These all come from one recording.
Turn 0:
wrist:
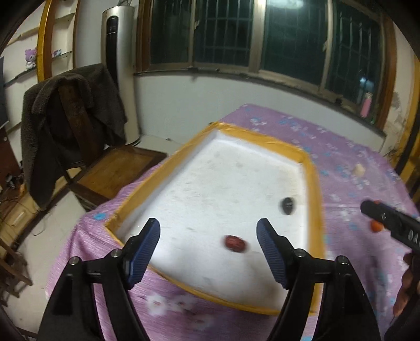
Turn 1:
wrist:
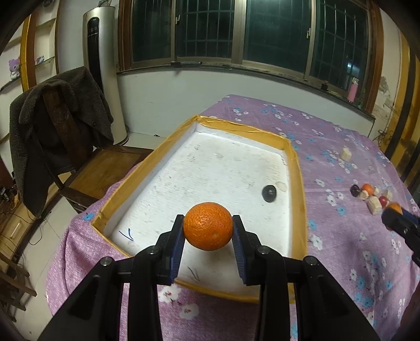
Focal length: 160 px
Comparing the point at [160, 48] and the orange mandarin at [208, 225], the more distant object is the point at [160, 48].
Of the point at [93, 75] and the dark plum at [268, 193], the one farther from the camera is the point at [93, 75].
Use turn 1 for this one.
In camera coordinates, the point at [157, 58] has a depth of one hundred thirty centimetres.
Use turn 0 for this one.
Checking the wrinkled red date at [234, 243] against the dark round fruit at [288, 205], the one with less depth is the wrinkled red date.
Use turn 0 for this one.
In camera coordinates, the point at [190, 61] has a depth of one hundred twenty-eight centimetres.
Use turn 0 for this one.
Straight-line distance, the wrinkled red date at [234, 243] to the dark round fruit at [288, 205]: ten centimetres.
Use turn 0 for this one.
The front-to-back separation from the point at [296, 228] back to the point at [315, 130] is thirty-four centimetres.
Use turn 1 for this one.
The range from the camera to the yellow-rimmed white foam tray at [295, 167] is twenty-five centimetres.
